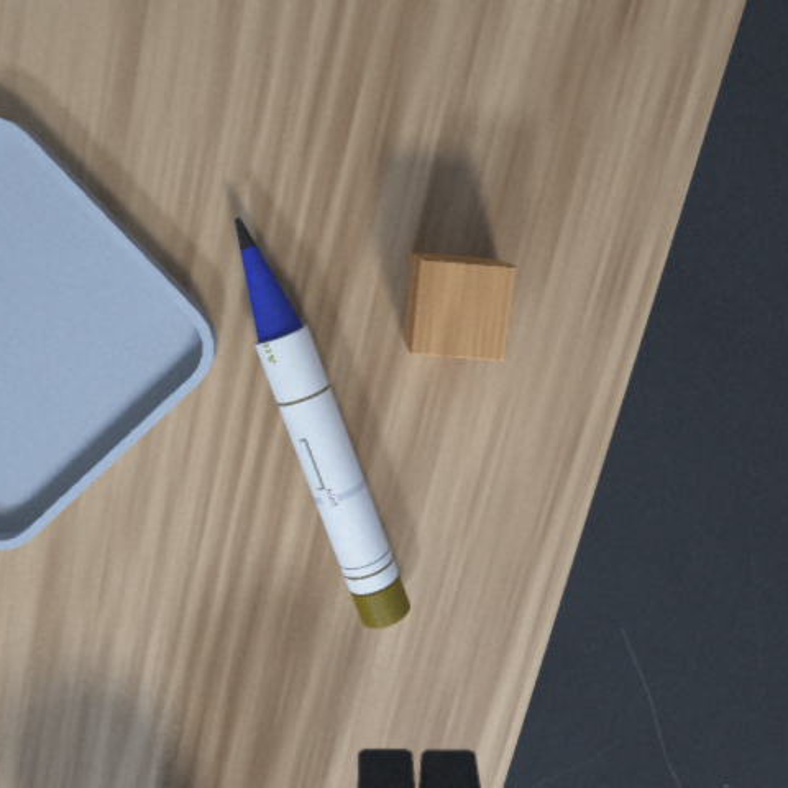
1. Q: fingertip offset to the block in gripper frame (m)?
Right: 0.02 m, up: 0.01 m and forward: 0.15 m.
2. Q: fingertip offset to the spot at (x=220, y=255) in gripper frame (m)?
Left: 0.05 m, up: 0.01 m and forward: 0.18 m.
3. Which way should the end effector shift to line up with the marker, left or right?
Left.
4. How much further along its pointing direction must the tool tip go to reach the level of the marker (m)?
Approx. 0.15 m.
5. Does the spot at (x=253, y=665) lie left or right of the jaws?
Left.
